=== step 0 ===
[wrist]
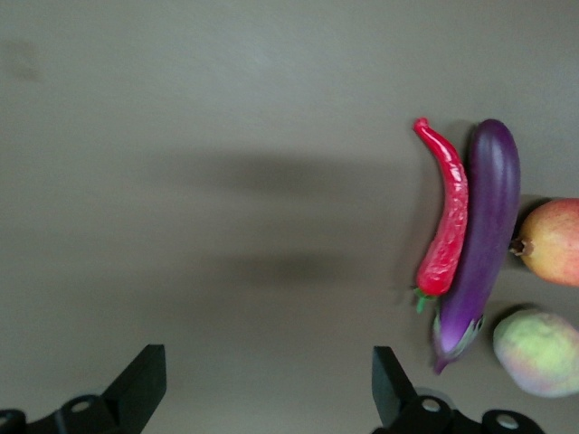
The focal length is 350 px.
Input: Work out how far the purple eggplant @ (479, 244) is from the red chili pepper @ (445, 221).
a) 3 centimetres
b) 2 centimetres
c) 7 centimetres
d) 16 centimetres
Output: a) 3 centimetres
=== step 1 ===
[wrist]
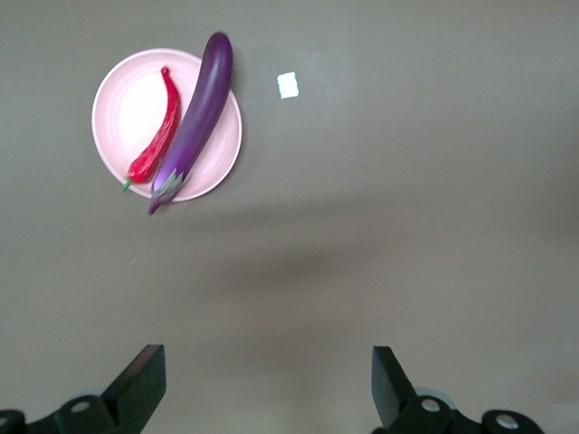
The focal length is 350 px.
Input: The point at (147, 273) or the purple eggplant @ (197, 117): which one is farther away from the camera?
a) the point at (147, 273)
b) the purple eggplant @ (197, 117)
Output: a) the point at (147, 273)
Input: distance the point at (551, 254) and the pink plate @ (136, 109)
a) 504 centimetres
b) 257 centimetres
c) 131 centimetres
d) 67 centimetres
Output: d) 67 centimetres
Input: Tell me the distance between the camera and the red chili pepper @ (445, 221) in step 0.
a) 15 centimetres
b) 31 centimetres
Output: b) 31 centimetres
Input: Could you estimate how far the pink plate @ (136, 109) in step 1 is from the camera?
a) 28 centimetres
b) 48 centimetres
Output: b) 48 centimetres
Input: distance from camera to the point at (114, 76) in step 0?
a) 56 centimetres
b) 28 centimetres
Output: b) 28 centimetres
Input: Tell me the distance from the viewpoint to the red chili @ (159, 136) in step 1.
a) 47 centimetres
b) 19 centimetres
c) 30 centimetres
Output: a) 47 centimetres
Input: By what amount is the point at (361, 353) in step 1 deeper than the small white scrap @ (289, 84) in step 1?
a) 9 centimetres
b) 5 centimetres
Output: a) 9 centimetres
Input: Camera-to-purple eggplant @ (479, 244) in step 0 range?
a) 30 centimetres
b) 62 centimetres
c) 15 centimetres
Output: a) 30 centimetres
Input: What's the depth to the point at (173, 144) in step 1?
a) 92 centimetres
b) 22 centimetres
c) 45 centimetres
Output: c) 45 centimetres
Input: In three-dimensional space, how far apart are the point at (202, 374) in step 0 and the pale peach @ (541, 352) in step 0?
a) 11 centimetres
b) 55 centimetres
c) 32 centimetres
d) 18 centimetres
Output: c) 32 centimetres
